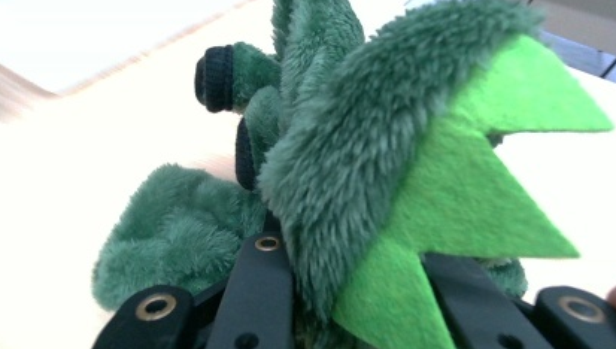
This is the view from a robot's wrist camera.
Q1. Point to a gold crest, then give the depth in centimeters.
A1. not in frame

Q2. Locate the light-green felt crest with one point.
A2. (469, 182)

